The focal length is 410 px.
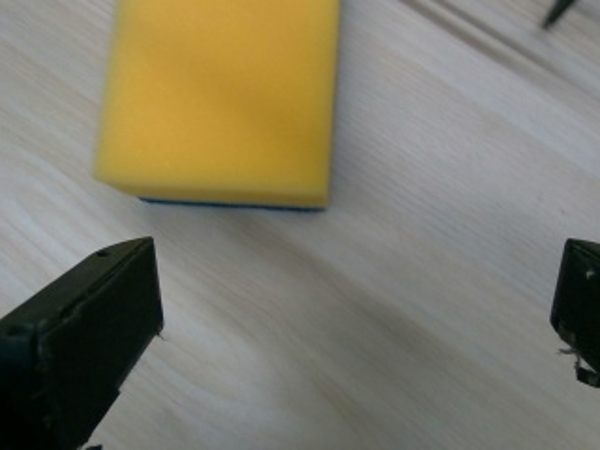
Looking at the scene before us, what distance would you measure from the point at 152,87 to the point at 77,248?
71 mm

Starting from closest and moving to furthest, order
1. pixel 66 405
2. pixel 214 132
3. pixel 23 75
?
pixel 66 405
pixel 214 132
pixel 23 75

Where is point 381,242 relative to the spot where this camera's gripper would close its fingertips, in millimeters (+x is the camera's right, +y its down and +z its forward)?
(15, -2, 35)

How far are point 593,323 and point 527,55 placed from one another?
120mm

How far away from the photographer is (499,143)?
14.9cm

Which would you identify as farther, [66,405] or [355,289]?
[355,289]

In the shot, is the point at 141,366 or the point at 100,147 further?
the point at 141,366

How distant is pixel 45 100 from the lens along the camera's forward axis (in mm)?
163

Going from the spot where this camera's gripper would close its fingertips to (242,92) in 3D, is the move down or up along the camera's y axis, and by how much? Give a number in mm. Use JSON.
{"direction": "up", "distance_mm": 47}

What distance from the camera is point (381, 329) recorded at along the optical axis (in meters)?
0.143

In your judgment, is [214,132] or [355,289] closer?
[214,132]

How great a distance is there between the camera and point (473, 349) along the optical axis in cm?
14.0

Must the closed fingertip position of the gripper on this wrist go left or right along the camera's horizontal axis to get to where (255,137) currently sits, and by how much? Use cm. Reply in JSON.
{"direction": "left", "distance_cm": 2.7}

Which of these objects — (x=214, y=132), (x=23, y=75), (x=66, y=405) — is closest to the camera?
(x=66, y=405)

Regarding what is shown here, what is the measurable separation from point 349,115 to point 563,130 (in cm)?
8.1

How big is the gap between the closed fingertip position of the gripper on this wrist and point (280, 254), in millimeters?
43

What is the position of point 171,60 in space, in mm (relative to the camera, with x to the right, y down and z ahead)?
(-37, -48, 121)

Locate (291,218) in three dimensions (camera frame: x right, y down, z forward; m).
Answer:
(-0.003, -0.002, 0.150)

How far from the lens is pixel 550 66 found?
0.499 feet

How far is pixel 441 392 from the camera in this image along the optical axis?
0.454 ft

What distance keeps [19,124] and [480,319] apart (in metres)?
0.188

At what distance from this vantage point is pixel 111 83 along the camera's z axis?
12.3 centimetres

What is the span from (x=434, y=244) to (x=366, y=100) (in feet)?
0.198

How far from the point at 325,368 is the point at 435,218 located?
6.7 centimetres

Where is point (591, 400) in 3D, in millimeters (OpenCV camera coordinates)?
(101, 61, 135)

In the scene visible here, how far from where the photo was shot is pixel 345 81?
15.6 centimetres

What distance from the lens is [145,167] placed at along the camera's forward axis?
11.7cm
